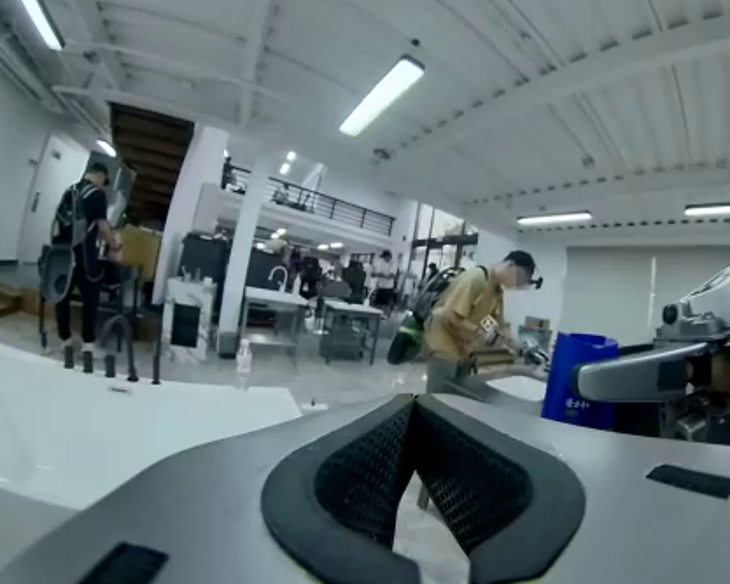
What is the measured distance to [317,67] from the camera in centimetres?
184.1

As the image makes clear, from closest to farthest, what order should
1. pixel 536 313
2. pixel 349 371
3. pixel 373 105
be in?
1. pixel 373 105
2. pixel 349 371
3. pixel 536 313

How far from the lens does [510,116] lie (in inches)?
65.21

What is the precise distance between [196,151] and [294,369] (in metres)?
2.96

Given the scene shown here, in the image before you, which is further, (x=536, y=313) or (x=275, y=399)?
(x=536, y=313)

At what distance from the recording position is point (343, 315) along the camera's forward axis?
12.530 ft

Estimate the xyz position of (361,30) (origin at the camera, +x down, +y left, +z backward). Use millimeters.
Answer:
(-1840, 101, -1377)

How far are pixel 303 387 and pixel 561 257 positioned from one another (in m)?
4.93

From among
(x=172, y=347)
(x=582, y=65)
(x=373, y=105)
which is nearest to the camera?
(x=582, y=65)

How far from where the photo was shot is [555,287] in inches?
169.48

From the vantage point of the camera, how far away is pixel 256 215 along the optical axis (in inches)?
120.27

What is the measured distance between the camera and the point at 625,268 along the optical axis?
3.28 m

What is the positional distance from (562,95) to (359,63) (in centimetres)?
160.5

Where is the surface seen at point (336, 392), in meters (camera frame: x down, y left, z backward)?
(1.007, 0.293, -2.612)

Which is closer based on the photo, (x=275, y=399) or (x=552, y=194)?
(x=275, y=399)

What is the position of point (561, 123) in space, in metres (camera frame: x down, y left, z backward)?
(-1.521, -1.727, -1.690)

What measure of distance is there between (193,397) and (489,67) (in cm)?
266.3

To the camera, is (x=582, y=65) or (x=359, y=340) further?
(x=359, y=340)

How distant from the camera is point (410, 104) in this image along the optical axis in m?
2.10

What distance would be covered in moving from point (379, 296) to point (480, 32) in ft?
13.17

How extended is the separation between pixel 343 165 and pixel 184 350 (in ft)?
9.73

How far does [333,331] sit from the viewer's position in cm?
373.3

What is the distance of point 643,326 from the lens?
118.83 inches
